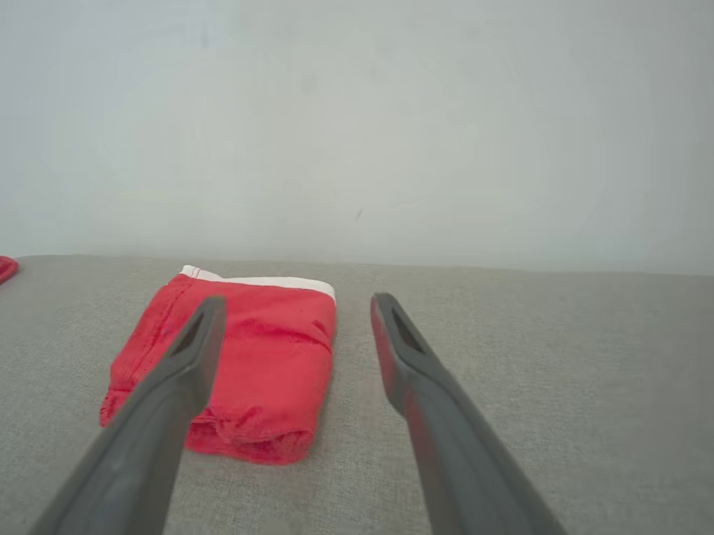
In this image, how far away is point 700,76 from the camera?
1.334ft

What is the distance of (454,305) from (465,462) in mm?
288

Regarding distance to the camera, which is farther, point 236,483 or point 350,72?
point 350,72

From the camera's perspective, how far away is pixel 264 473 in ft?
0.67

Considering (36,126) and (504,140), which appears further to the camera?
(36,126)

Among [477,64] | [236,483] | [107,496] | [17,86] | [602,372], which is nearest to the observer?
[107,496]

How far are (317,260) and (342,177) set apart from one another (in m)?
0.14

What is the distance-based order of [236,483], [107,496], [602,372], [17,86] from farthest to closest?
[17,86], [602,372], [236,483], [107,496]

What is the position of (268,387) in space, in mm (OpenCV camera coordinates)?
(-53, 72, 211)

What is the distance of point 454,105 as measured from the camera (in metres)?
0.46

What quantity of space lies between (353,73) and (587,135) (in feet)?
0.91

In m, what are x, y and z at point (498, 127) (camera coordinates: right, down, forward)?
(0.165, -0.164, 0.462)

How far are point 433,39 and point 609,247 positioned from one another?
0.34m

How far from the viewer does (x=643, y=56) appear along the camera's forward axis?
1.332 feet

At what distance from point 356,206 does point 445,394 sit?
18.69 inches

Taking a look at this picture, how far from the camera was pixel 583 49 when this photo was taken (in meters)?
0.41

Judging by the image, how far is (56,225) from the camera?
0.64 metres

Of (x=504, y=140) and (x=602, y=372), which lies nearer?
(x=602, y=372)

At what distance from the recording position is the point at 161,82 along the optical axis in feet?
1.60

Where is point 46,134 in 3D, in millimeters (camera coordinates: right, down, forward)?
(-511, -224, 551)

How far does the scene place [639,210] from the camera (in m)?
0.48

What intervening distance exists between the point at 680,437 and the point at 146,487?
0.29 metres

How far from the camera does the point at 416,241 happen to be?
54.8 centimetres
